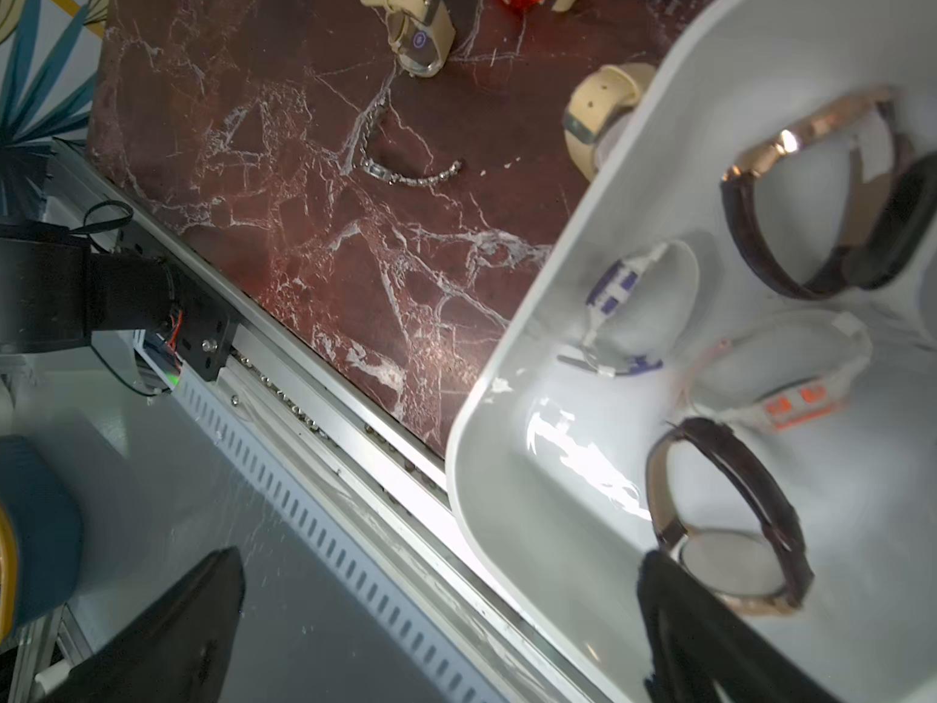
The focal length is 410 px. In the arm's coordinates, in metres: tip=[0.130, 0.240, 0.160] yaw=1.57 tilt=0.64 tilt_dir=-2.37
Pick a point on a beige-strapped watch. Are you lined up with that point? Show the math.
Beige-strapped watch: at (610, 91)
Going straight down, the gripper lands at: (559, 431)
Gap right in the image: about 0.030 m
Gap up in the image: about 0.130 m
Image right, in the arm's axes = (cos(yaw), sin(yaw)) = (cos(1.57), sin(1.57)) = (0.001, 1.000)
Image up, in the arm's axes = (-sin(yaw), cos(yaw)) = (-1.000, 0.001)
Move = gap right * image right + gap up * image up = 0.030 * (0.001, 1.000) + 0.130 * (-1.000, 0.001) = (-0.130, 0.030) m
Target = tip + move = (0.130, 0.240) + (-0.130, 0.030) = (0.000, 0.270) m
Length of the move = sqrt((-0.130)^2 + 0.030^2) = 0.133 m
Lined up (within 0.02 m)? 0.133 >= 0.02, so no
